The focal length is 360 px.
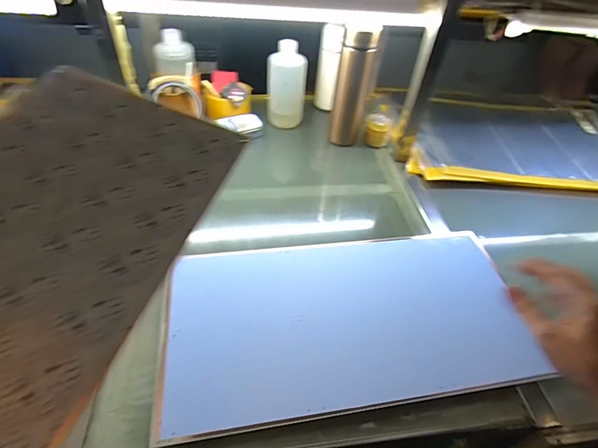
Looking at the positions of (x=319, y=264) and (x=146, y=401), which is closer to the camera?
(x=146, y=401)

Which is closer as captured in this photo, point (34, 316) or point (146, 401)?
point (34, 316)

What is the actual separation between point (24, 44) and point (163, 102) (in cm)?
106.7

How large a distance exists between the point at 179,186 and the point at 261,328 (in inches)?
8.34

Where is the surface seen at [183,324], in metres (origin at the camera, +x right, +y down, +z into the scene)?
(-0.144, 0.126, 0.447)

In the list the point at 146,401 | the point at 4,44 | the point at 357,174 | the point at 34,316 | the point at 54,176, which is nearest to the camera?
the point at 34,316

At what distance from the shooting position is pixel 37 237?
0.308 metres

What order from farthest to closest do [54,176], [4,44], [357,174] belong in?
1. [4,44]
2. [357,174]
3. [54,176]

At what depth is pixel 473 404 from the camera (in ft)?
1.349

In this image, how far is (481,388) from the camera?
0.417m

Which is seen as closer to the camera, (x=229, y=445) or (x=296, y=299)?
(x=229, y=445)

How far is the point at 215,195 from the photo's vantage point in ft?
1.197

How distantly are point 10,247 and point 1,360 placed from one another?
0.308 ft

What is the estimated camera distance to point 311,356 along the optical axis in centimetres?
44.1

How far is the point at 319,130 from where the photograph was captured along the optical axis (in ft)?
2.737

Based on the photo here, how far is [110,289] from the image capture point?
0.289m

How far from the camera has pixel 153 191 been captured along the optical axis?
0.356 metres

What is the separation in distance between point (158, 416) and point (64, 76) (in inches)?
15.60

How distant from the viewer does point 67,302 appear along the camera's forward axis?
0.920 ft

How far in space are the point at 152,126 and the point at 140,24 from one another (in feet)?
1.561

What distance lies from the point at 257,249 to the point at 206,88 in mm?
411

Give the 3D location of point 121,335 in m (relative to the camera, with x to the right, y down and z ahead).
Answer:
(-0.136, 0.086, 0.276)

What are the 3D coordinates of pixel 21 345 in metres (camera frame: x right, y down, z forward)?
(-0.201, 0.088, 0.260)
